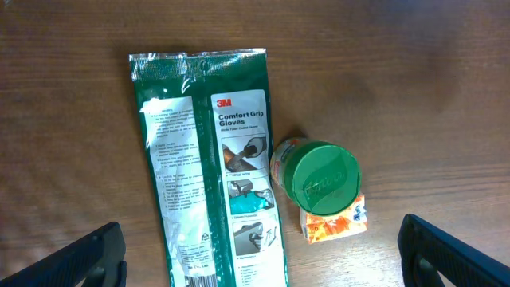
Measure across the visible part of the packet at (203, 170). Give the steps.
True span ≈ 12.5 cm
Edges: (151, 175), (268, 164)
Span in pixels = √((268 − 151)² + (175 − 164)²) = 118 px
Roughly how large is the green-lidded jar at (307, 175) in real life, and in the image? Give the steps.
True span ≈ 8.8 cm
Edges: (270, 169), (359, 185)
Span in pixels = √((359 − 270)² + (185 − 169)²) = 90 px
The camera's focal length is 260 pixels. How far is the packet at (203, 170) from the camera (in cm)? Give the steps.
Distance from the camera = focal length × true span ÷ span in pixels = 260 × 12.5 ÷ 118 = 27.5 cm
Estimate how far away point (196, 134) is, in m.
0.273
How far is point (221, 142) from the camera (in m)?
0.278
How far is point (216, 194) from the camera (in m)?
0.282
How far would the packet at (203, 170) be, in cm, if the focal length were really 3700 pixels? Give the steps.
Distance from the camera = focal length × true span ÷ span in pixels = 3700 × 12.5 ÷ 118 = 391.9 cm
